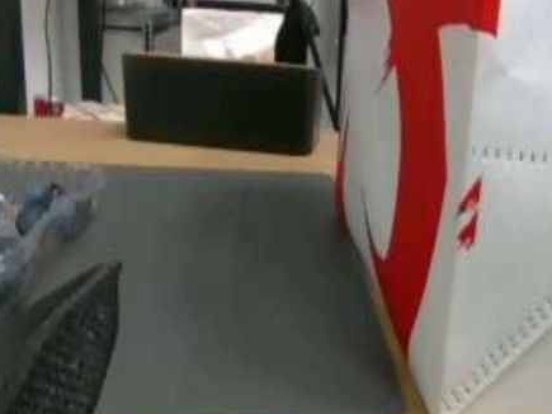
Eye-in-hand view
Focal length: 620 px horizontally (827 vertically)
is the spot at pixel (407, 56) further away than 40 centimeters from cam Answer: No
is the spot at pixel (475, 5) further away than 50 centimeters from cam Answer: No
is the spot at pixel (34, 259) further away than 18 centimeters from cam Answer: Yes
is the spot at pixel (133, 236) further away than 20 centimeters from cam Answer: Yes
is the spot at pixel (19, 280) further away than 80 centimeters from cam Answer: No
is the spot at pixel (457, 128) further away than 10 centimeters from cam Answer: Yes
